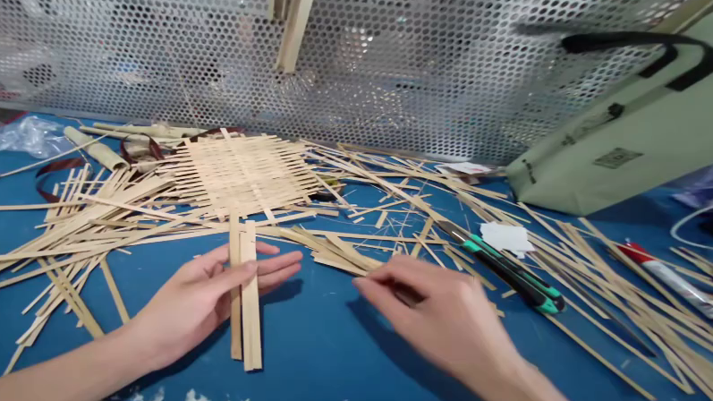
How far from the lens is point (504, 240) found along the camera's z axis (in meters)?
0.494

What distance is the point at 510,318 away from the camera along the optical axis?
393 millimetres

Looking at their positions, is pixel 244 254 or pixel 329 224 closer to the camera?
pixel 244 254

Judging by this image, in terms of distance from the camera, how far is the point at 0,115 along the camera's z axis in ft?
1.246

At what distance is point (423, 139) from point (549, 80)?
17.9 cm

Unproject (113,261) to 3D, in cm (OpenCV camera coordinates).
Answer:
(-27.5, 9.4, 25.5)

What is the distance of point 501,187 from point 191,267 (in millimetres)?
586

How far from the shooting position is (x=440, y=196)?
55.5cm

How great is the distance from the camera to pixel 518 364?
240 mm

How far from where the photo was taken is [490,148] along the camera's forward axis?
659 mm

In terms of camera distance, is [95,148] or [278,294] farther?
[95,148]

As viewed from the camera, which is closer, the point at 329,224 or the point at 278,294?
the point at 278,294

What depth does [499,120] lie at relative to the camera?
608 millimetres

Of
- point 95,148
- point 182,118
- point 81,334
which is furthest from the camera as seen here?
point 182,118

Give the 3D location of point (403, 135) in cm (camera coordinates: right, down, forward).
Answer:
(7.7, -16.1, 60.8)

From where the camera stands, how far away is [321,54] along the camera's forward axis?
17.28 inches

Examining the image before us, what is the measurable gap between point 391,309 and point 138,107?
0.596 m

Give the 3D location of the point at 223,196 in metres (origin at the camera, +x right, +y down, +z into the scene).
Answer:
(-0.184, -0.009, 0.368)

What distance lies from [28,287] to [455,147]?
28.47 inches

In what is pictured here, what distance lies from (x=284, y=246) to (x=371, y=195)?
210mm

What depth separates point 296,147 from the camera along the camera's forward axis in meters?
0.479

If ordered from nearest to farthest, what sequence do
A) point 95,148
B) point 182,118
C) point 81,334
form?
point 81,334 → point 95,148 → point 182,118

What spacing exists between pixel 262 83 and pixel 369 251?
391 mm
